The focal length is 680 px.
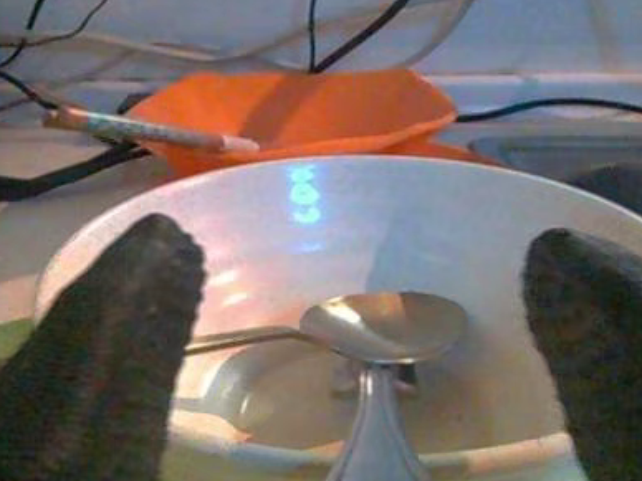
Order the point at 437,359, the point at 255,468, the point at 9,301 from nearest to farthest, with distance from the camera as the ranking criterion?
1. the point at 255,468
2. the point at 437,359
3. the point at 9,301

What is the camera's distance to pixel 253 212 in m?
0.23

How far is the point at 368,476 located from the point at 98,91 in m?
0.51

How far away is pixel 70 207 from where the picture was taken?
403 mm

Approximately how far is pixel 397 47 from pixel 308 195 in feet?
1.09

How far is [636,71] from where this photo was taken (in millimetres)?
517

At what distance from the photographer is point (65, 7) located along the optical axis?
53.3 cm

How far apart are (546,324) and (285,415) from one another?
120 millimetres

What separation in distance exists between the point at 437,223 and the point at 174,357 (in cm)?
15.2

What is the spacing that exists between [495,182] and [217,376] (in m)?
0.11

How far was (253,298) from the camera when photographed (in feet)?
0.72

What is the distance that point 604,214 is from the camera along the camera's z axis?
19.7 centimetres

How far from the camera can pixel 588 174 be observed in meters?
0.45

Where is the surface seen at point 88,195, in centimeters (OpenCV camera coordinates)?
(-14.6, -2.8, 41.6)

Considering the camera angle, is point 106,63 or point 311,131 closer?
point 311,131

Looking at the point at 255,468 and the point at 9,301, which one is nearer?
the point at 255,468

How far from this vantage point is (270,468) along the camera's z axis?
11.0cm

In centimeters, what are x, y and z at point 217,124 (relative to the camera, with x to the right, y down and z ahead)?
(-6.6, -7.4, 42.5)

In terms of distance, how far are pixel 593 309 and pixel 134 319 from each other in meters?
0.06

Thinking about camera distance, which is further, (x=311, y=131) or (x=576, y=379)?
(x=311, y=131)

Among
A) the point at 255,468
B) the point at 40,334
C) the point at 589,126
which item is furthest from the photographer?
the point at 589,126

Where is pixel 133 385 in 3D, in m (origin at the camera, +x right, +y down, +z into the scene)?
(-0.021, 0.016, 0.074)

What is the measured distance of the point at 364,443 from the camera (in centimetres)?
11.4
